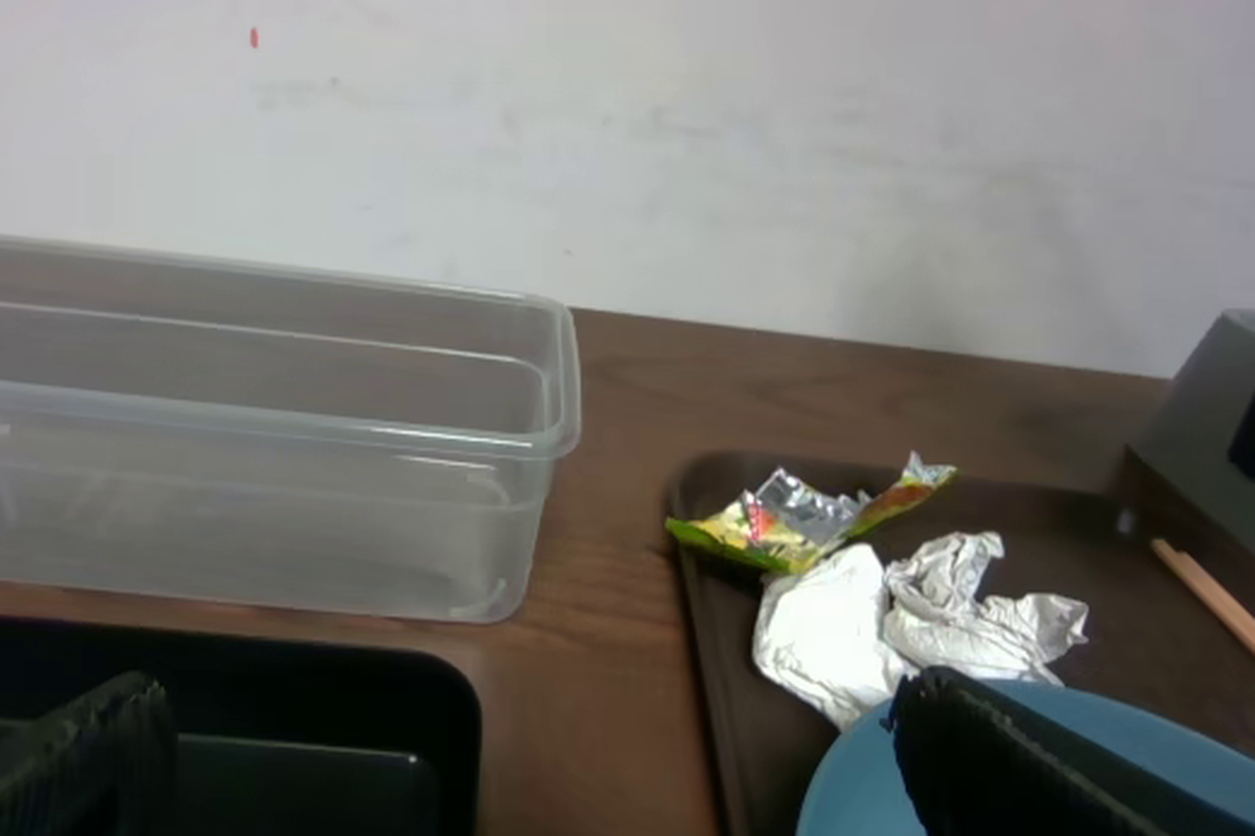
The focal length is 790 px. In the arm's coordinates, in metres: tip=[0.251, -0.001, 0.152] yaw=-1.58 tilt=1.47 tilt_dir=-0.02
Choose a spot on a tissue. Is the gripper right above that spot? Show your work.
Tissue: pixel (887, 620)
Spot straight below the gripper: below the picture
Offset right in the picture ≈ 0.165 m
Offset up in the picture ≈ 0.170 m
Picture right, in the arm's axes = (cos(yaw), sin(yaw)) = (cos(-1.58), sin(-1.58)) = (-0.009, -1.000)
Picture up, in the arm's axes = (-sin(yaw), cos(yaw)) = (1.000, -0.009)
Move = offset right * picture right + offset up * picture up = 0.165 * (-0.009, -1.000) + 0.170 * (1.000, -0.009) = (0.169, -0.167) m
Goal = tip + move = (0.251, -0.001) + (0.169, -0.167) = (0.420, -0.168) m
Length of the move = sqrt(0.169^2 + (-0.167)^2) = 0.238 m
Lined up (within 0.02 m)? 0.238 >= 0.02, so no
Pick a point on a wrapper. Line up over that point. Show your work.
Wrapper: pixel (791, 511)
Spot straight below the gripper: below the picture
Offset right in the picture ≈ 0.148 m
Offset up in the picture ≈ 0.245 m
Picture right, in the arm's axes = (cos(yaw), sin(yaw)) = (cos(-1.58), sin(-1.58)) = (-0.009, -1.000)
Picture up, in the arm's axes = (-sin(yaw), cos(yaw)) = (1.000, -0.009)
Move = offset right * picture right + offset up * picture up = 0.148 * (-0.009, -1.000) + 0.245 * (1.000, -0.009) = (0.244, -0.150) m
Goal = tip + move = (0.251, -0.001) + (0.244, -0.150) = (0.495, -0.151) m
Length of the move = sqrt(0.244^2 + (-0.150)^2) = 0.286 m
Lined up already (within 0.02 m)? 0.286 >= 0.02, so no
